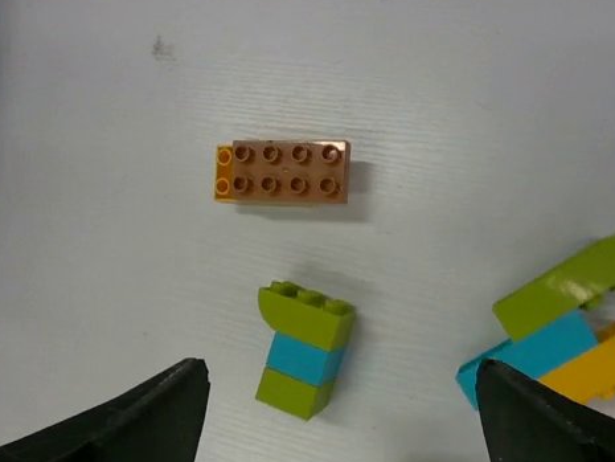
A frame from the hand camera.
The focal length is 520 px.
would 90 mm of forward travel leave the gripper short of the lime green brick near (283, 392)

no

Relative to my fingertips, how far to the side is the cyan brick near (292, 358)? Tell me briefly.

Roughly 25 mm left for the cyan brick near (292, 358).

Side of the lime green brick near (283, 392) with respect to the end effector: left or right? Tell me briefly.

Left!

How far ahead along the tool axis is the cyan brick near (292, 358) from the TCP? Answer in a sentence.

It's 71 mm.

